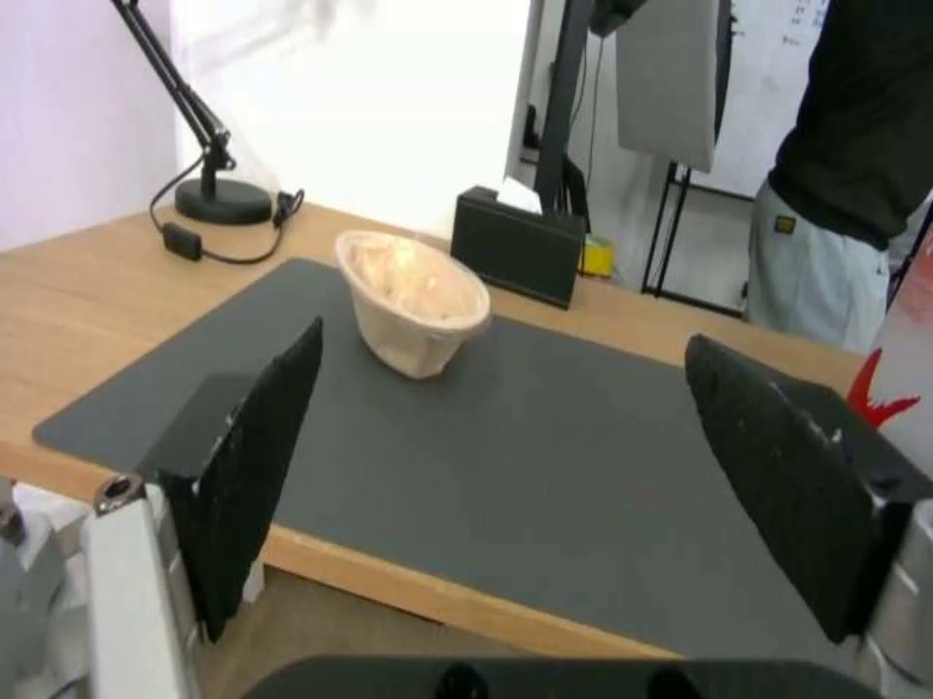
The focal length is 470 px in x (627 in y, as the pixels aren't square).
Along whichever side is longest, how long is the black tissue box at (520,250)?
19.5 centimetres

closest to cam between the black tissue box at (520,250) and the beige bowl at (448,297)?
The beige bowl

